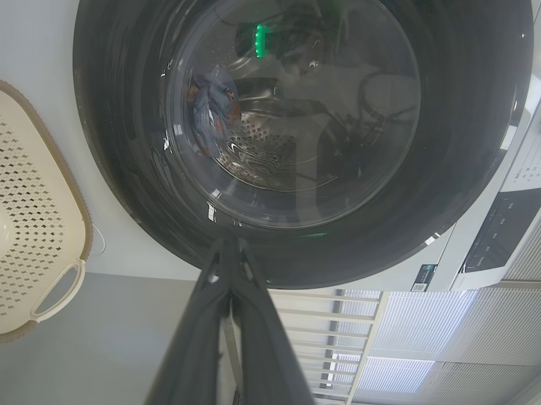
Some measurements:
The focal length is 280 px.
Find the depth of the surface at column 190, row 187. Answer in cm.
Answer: Somewhere near 37.8cm.
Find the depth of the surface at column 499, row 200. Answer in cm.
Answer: Somewhere near 36.2cm.
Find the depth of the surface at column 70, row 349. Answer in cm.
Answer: Somewhere near 53.5cm.
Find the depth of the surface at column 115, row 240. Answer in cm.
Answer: Somewhere near 46.6cm.
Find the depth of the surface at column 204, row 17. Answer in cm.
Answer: Somewhere near 28.7cm.
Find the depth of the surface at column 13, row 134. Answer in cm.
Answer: Somewhere near 33.0cm.
